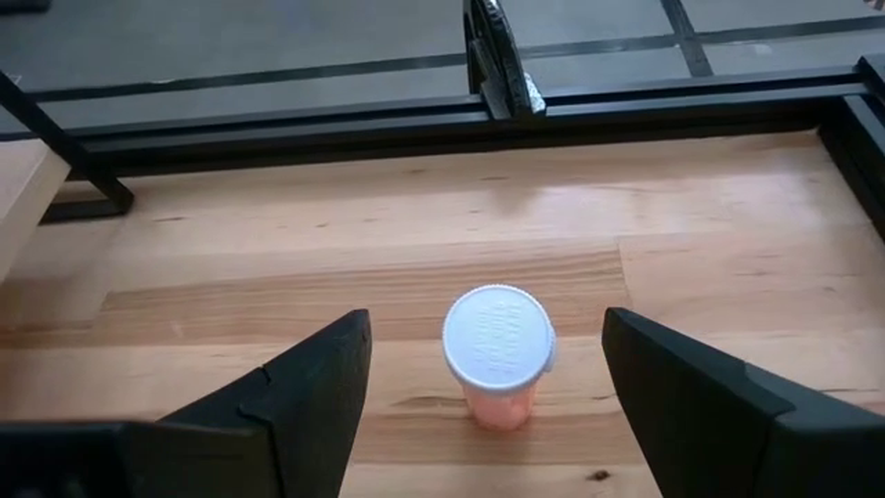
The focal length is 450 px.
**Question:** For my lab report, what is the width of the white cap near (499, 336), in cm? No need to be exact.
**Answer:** 3 centimetres

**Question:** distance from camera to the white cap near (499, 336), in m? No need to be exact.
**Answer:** 0.11 metres

